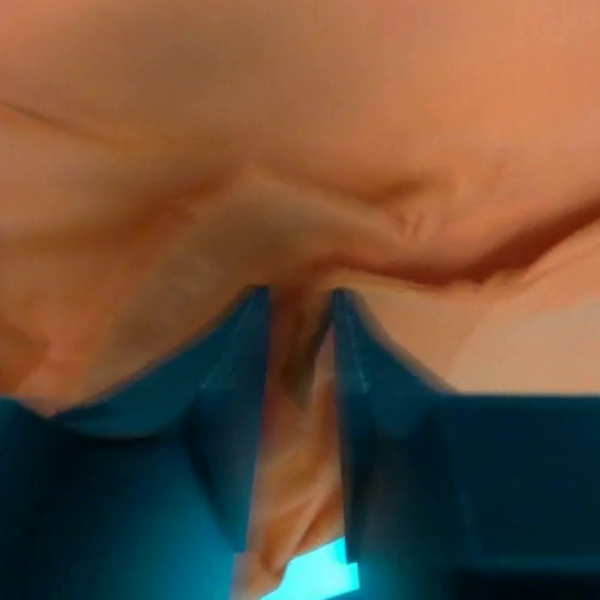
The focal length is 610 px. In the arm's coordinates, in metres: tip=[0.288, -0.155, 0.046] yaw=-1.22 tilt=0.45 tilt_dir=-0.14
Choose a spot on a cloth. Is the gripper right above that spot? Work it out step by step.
Cloth: pixel (504, 95)
Going straight down, the gripper lands at: (281, 248)
Gap right in the image: about 0.065 m
Gap up in the image: about 0.038 m
Image right, in the arm's axes = (cos(yaw), sin(yaw)) = (cos(-1.22), sin(-1.22)) = (0.344, -0.939)
Image up, in the arm's axes = (-sin(yaw), cos(yaw)) = (0.939, 0.344)
Move = gap right * image right + gap up * image up = 0.065 * (0.344, -0.939) + 0.038 * (0.939, 0.344) = (0.058, -0.048) m
New position = tip + move = (0.288, -0.155) + (0.058, -0.048) = (0.346, -0.203) m
Distance to move = sqrt(0.058^2 + (-0.048)^2) = 0.075 m
Lined up (within 0.02 m)? 0.075 >= 0.02, so no
